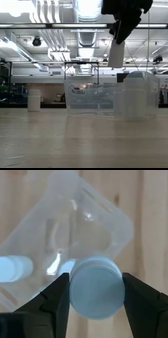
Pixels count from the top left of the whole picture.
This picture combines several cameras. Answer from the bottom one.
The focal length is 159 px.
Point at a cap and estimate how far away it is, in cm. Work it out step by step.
Position in the image: (95, 272)
Edges: (97, 256), (97, 319)
Apparent size = 319 - 256 = 63 px
Physical size ≈ 3.9 cm
Depth = focal length · physical size / apparent size = 159 · 3.9 / 63 = 9.8 cm
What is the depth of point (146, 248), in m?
0.291
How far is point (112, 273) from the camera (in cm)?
9.3
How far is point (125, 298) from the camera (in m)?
0.097
